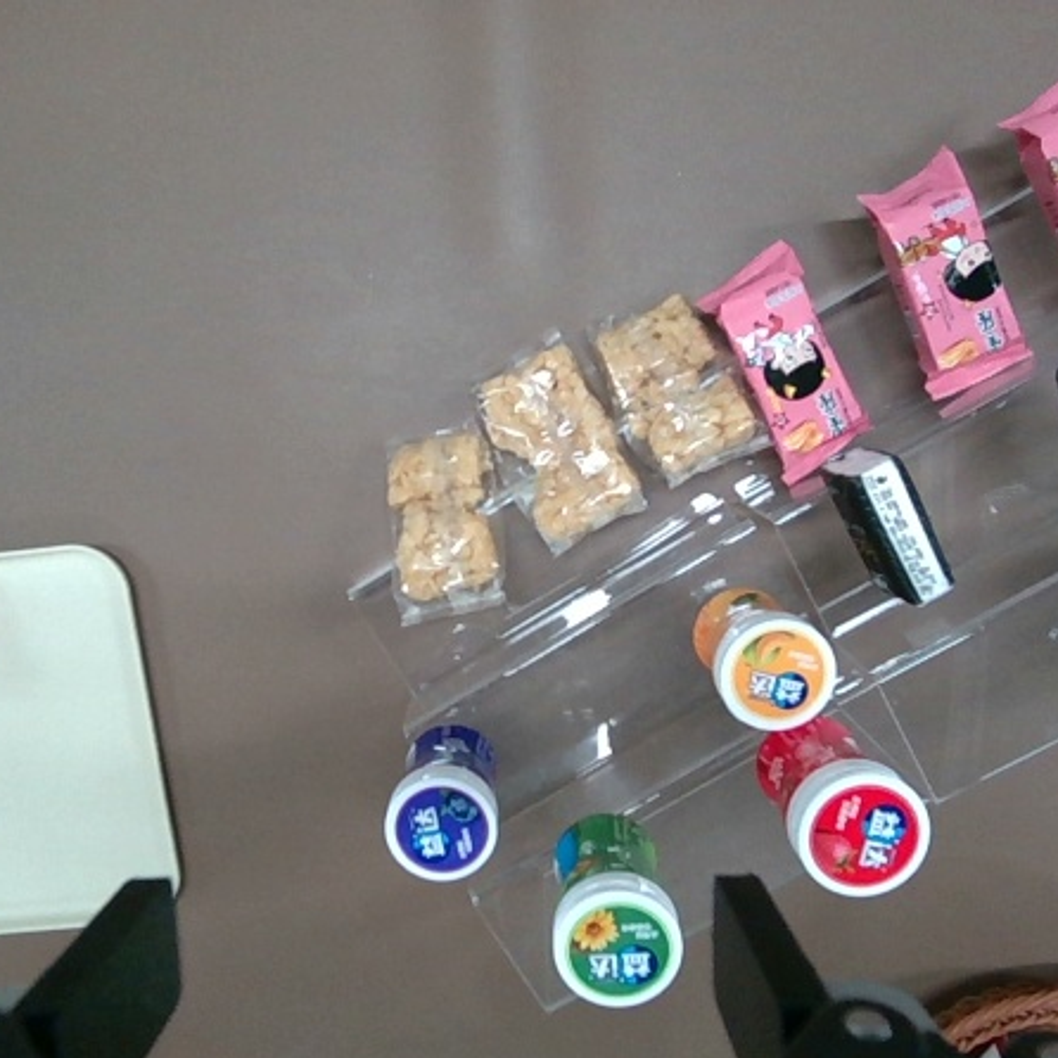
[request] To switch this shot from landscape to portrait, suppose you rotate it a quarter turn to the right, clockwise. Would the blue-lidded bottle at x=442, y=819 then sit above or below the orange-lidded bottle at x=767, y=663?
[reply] above
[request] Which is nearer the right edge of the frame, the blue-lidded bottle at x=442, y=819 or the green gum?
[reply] the green gum
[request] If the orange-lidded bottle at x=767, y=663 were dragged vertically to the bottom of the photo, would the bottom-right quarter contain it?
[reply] yes
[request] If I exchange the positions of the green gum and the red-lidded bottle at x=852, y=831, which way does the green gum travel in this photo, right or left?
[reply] right
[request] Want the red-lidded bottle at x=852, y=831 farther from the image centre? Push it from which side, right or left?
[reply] left
